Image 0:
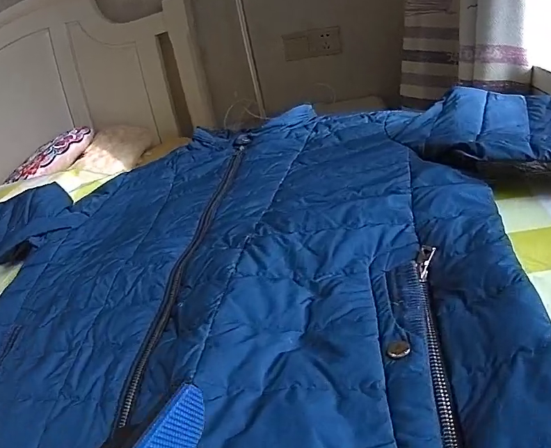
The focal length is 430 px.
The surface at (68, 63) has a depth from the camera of 131 cm.
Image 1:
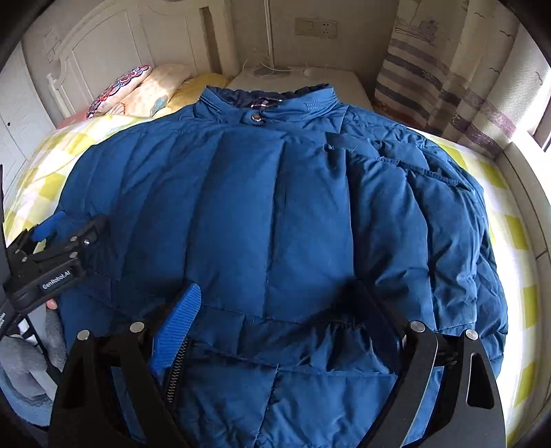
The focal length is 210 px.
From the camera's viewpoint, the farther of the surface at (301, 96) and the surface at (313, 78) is the surface at (313, 78).
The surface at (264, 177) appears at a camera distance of 13 cm.
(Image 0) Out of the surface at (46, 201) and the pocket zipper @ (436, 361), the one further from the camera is the surface at (46, 201).
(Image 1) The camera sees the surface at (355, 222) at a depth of 12 cm.
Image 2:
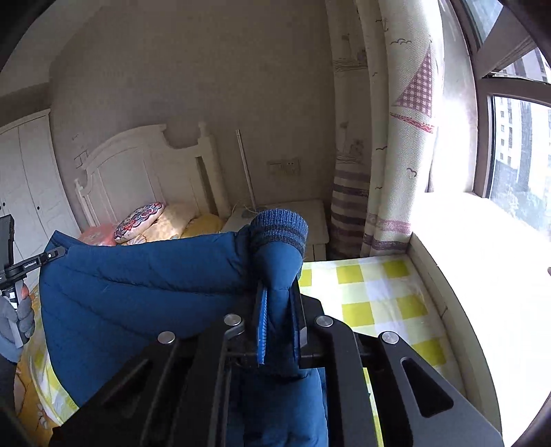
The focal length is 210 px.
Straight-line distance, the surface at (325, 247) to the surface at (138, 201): 130 cm.
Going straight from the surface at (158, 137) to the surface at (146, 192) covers 41 cm.
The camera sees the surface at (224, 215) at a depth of 124 cm.
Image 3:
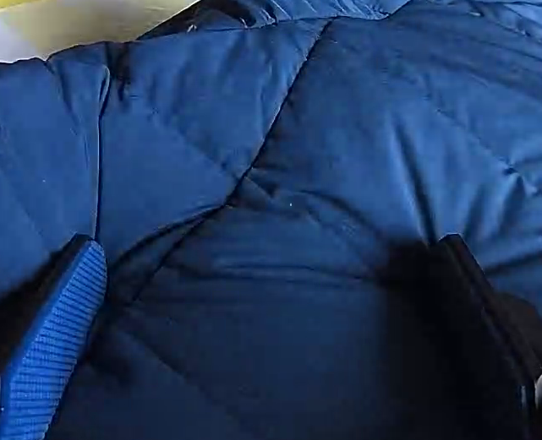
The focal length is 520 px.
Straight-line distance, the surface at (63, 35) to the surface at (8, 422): 28 cm.
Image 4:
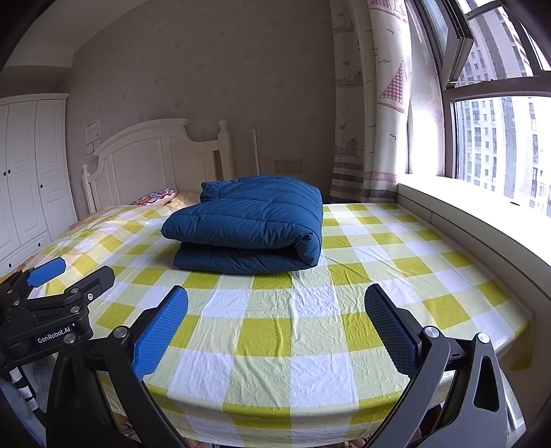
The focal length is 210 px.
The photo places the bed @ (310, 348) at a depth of 19 cm.
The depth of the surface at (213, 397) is 14 cm.
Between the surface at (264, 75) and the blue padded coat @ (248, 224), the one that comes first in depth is the blue padded coat @ (248, 224).
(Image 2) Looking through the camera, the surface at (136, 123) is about 105 cm away.
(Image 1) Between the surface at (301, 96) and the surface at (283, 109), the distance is 3 cm.
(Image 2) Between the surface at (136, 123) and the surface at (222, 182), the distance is 76 cm.
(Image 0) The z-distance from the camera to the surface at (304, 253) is 31 cm.
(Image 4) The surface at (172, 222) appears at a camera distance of 32 cm.
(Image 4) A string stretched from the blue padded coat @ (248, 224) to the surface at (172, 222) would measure 13 cm.
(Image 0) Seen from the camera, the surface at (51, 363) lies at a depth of 29 cm.
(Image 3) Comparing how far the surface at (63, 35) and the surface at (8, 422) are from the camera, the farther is the surface at (63, 35).
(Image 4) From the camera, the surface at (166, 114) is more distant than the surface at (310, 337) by 102 cm.
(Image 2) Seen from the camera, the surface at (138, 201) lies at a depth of 129 cm.
